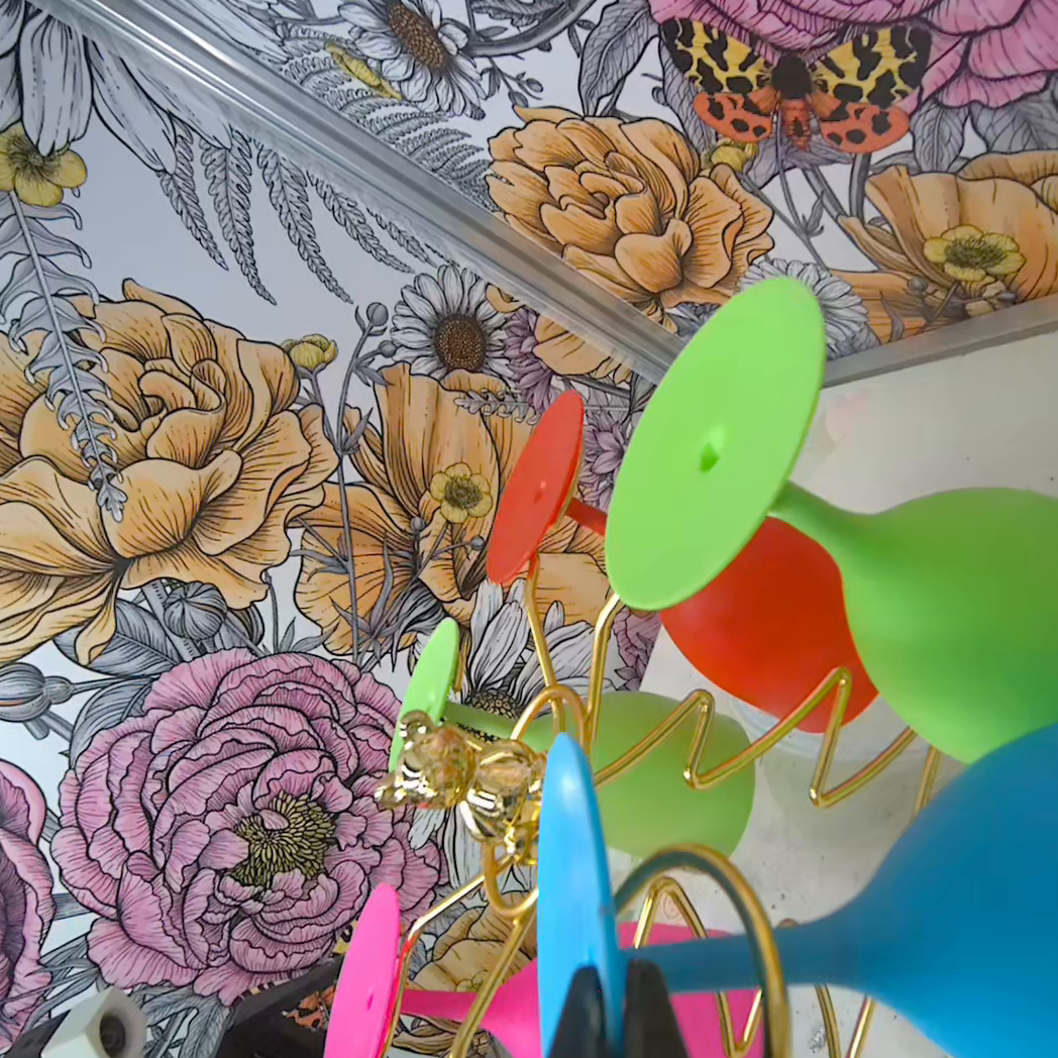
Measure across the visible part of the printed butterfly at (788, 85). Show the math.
True span ≈ 13.4 cm
Edges: (694, 83), (915, 90)
Apparent span = sqrt((915 - 694)^2 + (90 - 83)^2) = 221 px
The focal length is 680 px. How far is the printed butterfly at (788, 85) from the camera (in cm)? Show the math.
Depth = focal length * true span / apparent span = 680 * 13.4 / 221 = 41.2 cm
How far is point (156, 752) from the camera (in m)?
0.63
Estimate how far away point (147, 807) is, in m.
0.63
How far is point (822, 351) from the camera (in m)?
0.13
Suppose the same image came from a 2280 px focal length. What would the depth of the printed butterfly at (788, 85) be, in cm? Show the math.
Depth = focal length * true span / apparent span = 2280 * 13.4 / 221 = 138.2 cm
